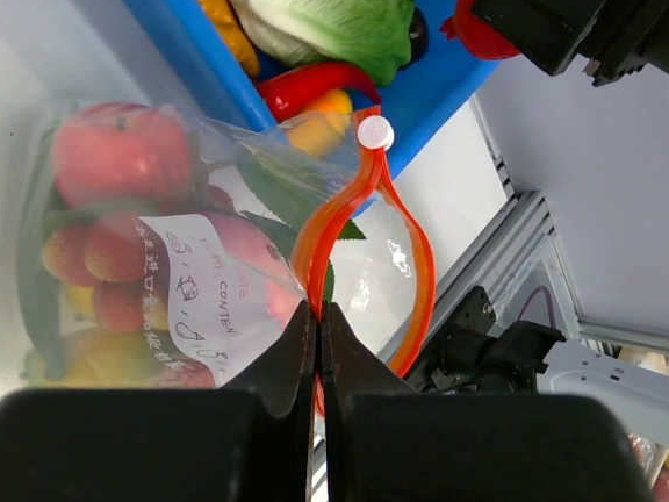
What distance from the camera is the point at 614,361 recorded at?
45.5 cm

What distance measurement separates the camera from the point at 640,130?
0.575 m

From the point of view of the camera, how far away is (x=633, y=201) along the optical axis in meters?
0.641

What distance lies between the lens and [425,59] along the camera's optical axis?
0.486 m

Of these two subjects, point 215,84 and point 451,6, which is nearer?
point 215,84

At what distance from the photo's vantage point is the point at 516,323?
555 millimetres

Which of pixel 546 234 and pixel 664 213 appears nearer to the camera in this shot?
pixel 664 213

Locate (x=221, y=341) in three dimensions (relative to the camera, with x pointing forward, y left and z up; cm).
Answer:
(19.2, 4.8, -3.8)

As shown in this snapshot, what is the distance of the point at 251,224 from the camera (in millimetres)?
205

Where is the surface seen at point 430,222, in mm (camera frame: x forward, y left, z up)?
(584, -123, 36)

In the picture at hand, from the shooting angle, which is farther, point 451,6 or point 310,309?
point 451,6

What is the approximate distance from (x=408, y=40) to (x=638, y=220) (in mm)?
458

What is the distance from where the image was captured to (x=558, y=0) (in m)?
0.261

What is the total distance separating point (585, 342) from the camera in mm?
847

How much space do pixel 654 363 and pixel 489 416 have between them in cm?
95.1

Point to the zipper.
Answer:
(369,169)

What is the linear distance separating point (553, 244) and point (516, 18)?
565mm
